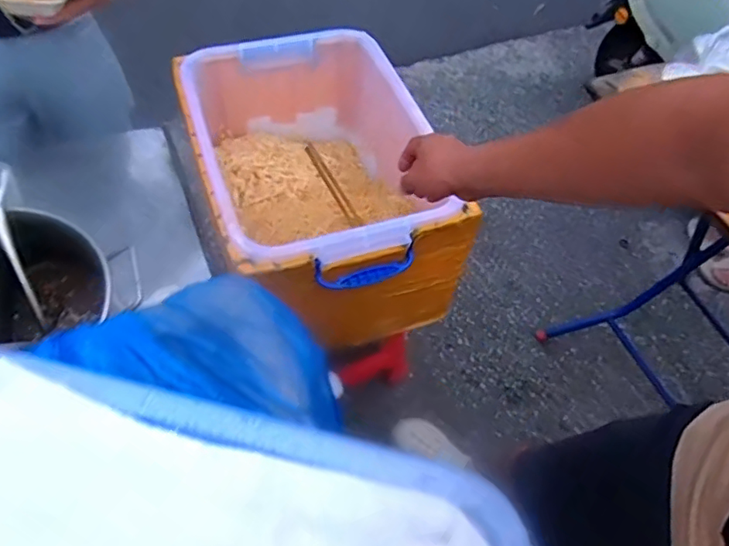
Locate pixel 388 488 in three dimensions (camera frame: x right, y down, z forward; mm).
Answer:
(19, 166, 437)

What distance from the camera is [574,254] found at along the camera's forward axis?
1.868 metres

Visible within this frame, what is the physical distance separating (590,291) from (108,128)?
56.08 inches

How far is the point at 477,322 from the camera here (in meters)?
1.672

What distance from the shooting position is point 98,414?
431mm

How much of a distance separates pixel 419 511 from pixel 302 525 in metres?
0.086

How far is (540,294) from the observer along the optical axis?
177.0 centimetres

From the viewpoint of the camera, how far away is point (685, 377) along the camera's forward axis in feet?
5.326

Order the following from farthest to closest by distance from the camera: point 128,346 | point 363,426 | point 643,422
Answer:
point 363,426 → point 643,422 → point 128,346

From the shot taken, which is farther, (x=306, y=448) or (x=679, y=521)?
(x=679, y=521)

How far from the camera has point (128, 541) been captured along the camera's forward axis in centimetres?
37.6

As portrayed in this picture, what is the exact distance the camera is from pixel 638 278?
1.861 metres

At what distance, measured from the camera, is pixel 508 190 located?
590 millimetres

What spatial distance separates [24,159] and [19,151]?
0.059 feet

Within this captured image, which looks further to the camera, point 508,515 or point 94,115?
point 94,115

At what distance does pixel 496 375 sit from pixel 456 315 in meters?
0.209

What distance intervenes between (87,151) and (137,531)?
3.348ft

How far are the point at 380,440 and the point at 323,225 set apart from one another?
25.39 inches

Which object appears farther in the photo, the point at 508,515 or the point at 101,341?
the point at 101,341

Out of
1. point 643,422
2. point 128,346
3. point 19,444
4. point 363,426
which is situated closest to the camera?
point 19,444

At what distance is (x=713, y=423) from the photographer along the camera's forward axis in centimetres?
54.2

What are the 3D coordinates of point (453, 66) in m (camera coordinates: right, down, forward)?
(0.374, -0.874, 2.403)

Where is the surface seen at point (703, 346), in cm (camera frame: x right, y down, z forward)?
(101.3, 22.1, 170.3)
